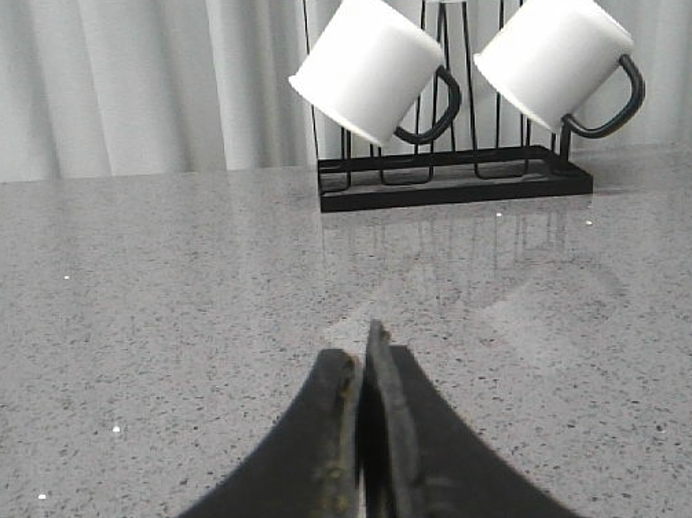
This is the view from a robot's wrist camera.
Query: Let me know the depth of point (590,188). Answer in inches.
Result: Approximately 22 in.
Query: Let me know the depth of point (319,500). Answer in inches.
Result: Approximately 3 in.
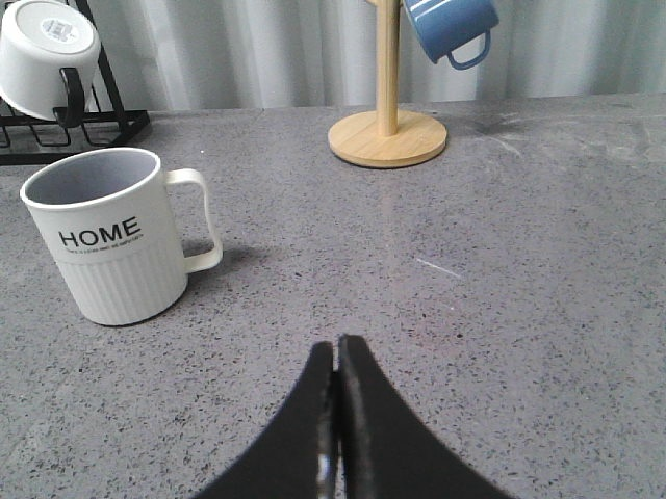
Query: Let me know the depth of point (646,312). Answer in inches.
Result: Approximately 13 in.
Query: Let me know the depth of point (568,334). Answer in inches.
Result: Approximately 12 in.
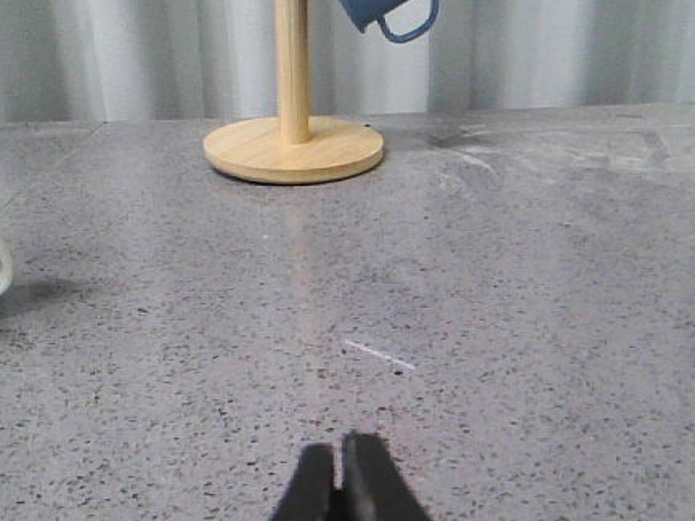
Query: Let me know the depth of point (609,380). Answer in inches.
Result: Approximately 12 in.
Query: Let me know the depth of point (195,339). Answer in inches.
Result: Approximately 13 in.
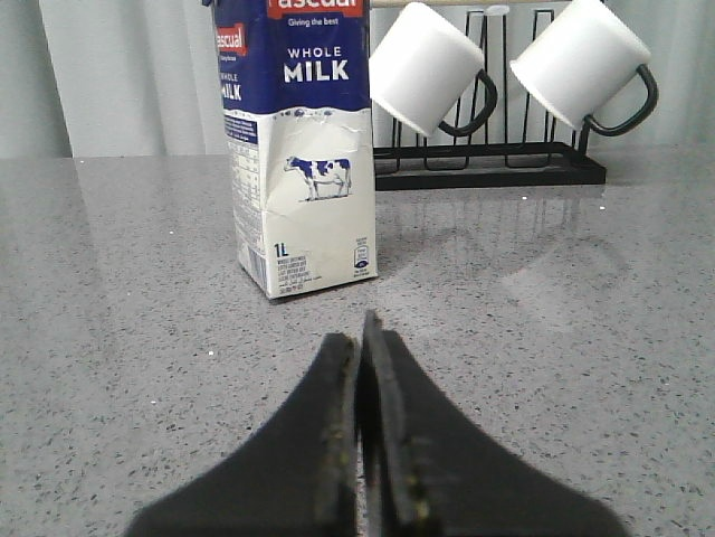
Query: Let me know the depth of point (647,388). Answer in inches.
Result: Approximately 10 in.
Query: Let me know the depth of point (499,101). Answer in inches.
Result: Approximately 25 in.
